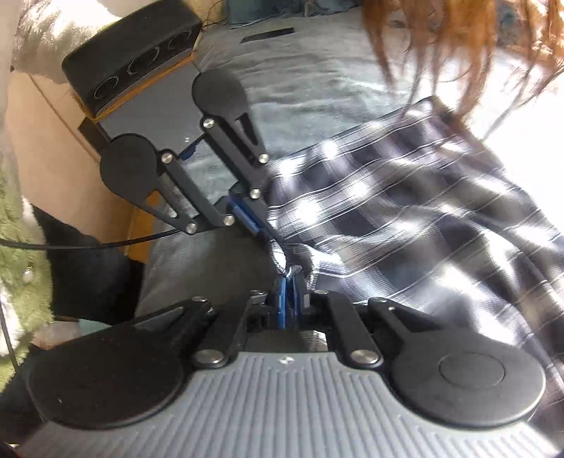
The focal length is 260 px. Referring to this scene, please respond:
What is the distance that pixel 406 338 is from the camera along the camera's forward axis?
0.202 ft

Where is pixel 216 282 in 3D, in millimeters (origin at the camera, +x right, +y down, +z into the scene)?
(-61, 54, 231)

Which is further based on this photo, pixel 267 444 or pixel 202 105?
pixel 202 105

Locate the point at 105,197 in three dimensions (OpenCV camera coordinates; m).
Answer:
(-0.779, -0.107, 0.955)

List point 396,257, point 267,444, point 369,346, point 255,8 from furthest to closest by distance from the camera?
point 255,8
point 396,257
point 369,346
point 267,444

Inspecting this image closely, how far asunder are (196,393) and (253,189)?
0.130 metres

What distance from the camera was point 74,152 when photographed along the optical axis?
797 millimetres

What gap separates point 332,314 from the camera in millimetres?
80

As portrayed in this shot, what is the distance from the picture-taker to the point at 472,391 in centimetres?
3.8

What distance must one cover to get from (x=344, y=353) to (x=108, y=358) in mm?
62

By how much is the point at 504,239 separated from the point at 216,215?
22.1 cm

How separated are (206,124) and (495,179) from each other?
0.254 m

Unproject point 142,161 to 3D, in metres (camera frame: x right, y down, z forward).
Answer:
(-0.078, -0.033, 0.127)

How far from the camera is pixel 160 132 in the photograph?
0.129 meters

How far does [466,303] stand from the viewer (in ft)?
0.484

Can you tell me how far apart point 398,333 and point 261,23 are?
1030mm

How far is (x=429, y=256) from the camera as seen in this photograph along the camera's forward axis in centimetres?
17.7

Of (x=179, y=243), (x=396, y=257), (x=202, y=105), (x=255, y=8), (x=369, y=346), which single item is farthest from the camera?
(x=255, y=8)

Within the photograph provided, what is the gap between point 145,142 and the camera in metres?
0.124

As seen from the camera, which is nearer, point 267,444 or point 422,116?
point 267,444

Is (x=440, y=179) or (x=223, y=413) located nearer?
(x=223, y=413)

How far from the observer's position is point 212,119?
0.461 ft

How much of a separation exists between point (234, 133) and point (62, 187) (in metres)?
0.998
